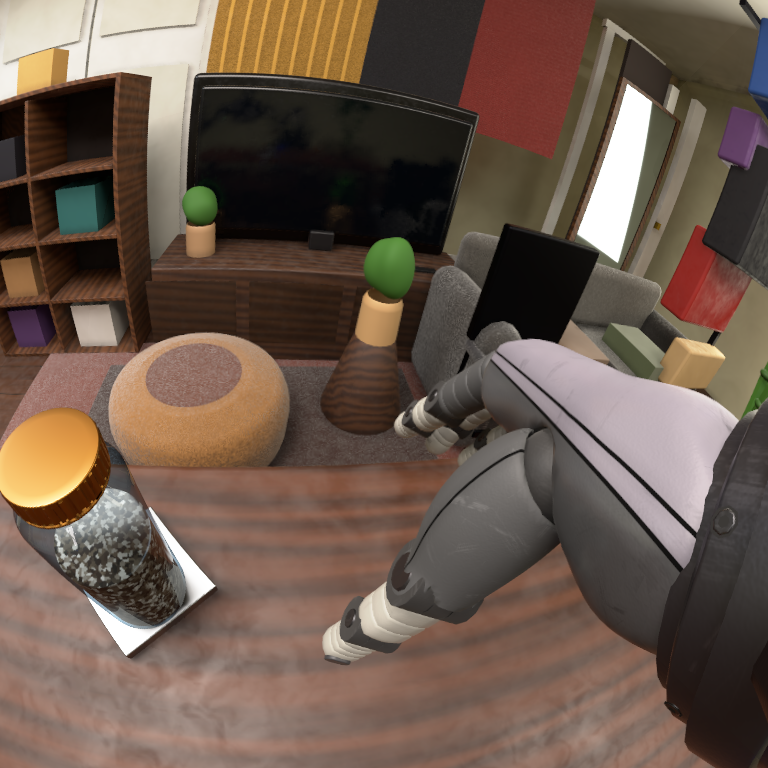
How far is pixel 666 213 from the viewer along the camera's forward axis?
2.339m

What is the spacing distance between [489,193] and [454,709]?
3657 mm

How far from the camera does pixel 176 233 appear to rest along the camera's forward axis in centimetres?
198.7

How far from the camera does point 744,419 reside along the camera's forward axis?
4.0 centimetres

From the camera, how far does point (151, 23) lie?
1091mm

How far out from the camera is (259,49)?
4.230 feet

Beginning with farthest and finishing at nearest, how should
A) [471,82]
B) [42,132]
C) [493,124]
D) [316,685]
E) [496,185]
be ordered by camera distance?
1. [496,185]
2. [493,124]
3. [471,82]
4. [42,132]
5. [316,685]

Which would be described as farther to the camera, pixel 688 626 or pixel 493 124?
pixel 493 124

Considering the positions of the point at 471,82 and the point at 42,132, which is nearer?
the point at 42,132

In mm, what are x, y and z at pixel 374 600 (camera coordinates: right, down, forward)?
(-3, 65, 100)

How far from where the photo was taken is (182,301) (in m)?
1.495

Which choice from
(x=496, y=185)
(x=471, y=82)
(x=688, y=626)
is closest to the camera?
(x=688, y=626)

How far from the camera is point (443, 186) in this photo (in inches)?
67.08

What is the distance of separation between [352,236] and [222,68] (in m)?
1.176

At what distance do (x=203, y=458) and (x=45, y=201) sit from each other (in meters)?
1.474

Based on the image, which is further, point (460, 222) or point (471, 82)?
point (460, 222)

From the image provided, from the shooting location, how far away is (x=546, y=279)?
48.71 inches

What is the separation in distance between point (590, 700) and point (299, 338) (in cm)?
172.6

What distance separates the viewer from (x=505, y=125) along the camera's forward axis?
1.809m

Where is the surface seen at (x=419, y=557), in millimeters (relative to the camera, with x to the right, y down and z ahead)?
(9, 43, 86)

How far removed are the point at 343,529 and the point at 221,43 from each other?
2.162 metres

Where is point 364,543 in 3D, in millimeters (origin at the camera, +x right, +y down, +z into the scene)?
(-23, 189, 421)

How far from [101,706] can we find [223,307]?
5.206 feet
